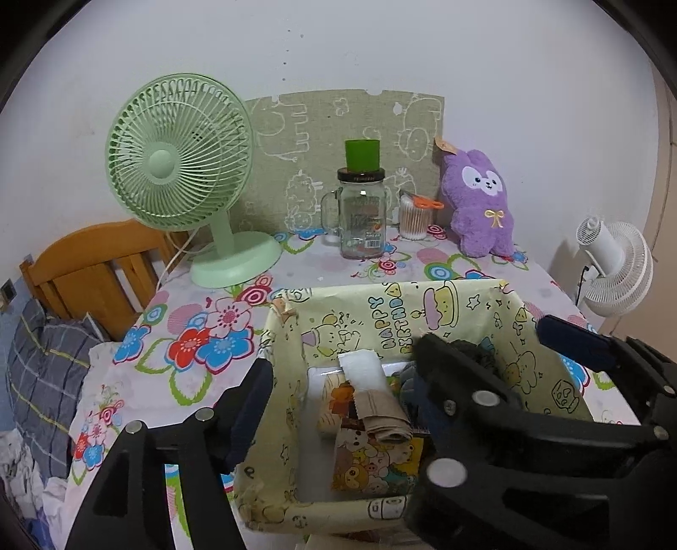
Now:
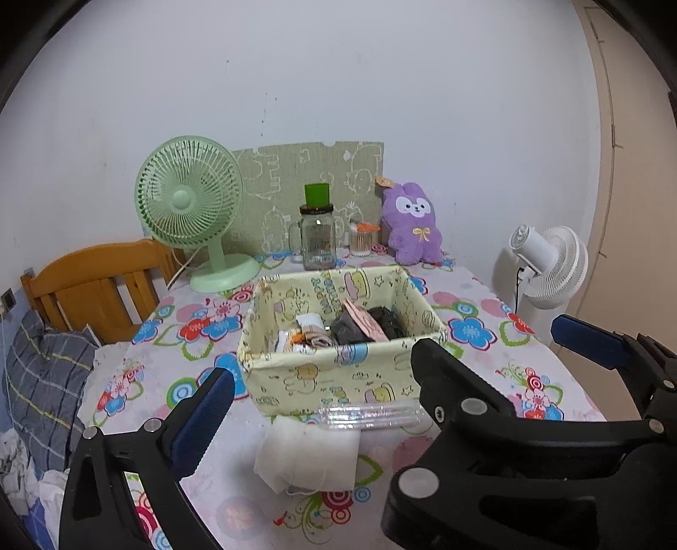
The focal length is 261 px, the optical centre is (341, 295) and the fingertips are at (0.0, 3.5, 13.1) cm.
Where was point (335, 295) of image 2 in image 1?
[405, 322]
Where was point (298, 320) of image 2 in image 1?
[341, 360]
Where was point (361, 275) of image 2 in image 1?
[450, 293]
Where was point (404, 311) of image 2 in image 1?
[512, 356]
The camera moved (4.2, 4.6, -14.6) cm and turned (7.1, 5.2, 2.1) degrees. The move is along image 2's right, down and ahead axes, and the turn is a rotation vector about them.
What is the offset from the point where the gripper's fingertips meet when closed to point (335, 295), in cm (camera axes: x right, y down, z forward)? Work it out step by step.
In image 1: (405, 322)
Lens distortion: small
Corrected for the turn = (405, 322) rotated by (-7.1, -5.2, -2.1) degrees = (383, 353)
Disparity in y = 353 - 295 = 58 px
Pixels from centre = 353 - 295 = 58 px
Depth = (focal length * move down - pixels from centre * move ahead) / disparity = (261 * 4.6 - 58 * (-14.6)) / 58 = (1200.6 - (-846.8)) / 58 = 2047.4 / 58 = 35.3 cm
Right of the camera = (x - centre x) * depth / focal length = (335 - 341) * 35.3 / 261 = -0.8 cm
Down from the camera = (y - centre y) * depth / focal length = (295 - 295) * 35.3 / 261 = 0.0 cm
Offset = (right, down, depth) - fingertips = (-0.8, 0.0, 35.3) - (0.0, 3.5, 13.1) = (-0.8, -3.5, 22.2) cm
Between the fingers? no
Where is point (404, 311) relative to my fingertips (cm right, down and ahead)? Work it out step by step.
In image 1: (512, 356)
Lens distortion: too large to triangulate
Depth ≈ 32.4 cm
Right of the camera ≈ 8.0 cm
Down from the camera ≈ 2.0 cm
Offset = (right, down, depth) - fingertips = (8.0, 2.0, 32.4) - (0.0, 3.5, 13.1) = (8.0, -1.5, 19.3) cm
Between the fingers? no
